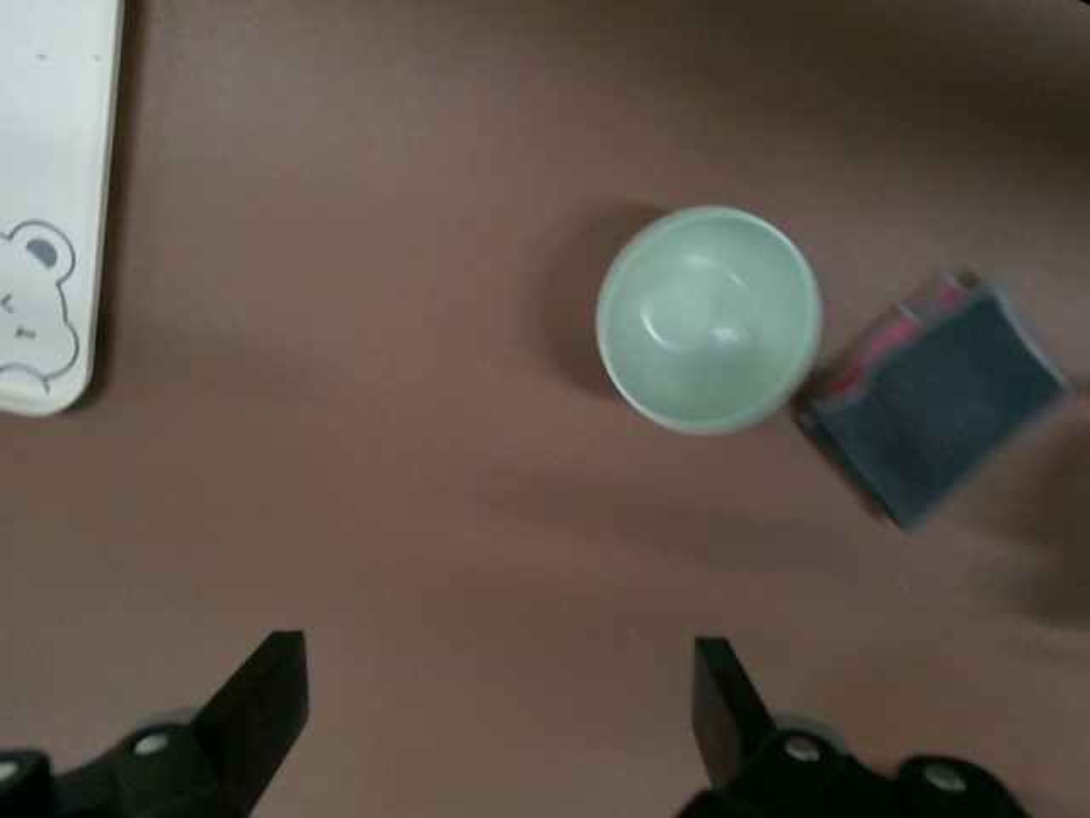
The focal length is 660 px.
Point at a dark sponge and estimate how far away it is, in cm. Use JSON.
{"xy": [934, 397], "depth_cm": 41.5}
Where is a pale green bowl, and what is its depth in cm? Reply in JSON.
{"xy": [709, 321], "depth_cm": 40.0}
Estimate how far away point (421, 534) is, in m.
0.439
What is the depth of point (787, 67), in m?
0.374
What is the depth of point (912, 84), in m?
0.380
